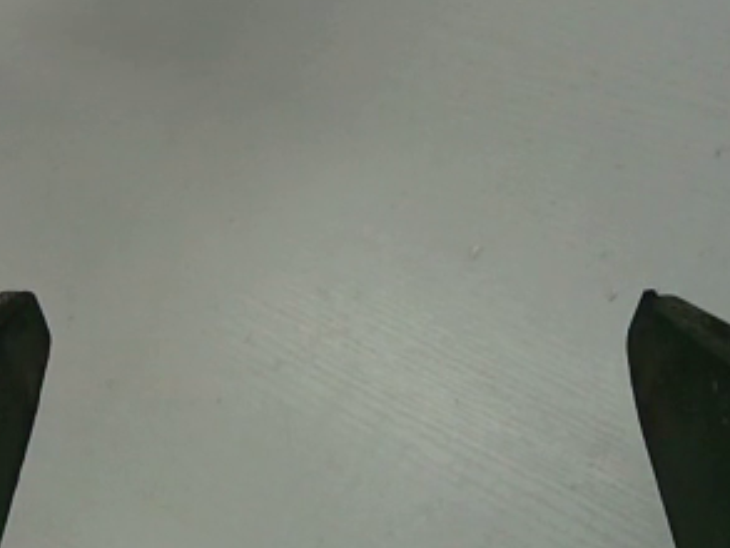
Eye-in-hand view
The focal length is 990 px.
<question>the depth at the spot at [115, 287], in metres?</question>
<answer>0.41</answer>
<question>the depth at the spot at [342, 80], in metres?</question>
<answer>0.42</answer>
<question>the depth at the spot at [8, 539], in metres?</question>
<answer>0.38</answer>
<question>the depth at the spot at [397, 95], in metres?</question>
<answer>0.41</answer>
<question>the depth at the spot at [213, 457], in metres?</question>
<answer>0.37</answer>
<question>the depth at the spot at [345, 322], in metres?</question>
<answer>0.38</answer>
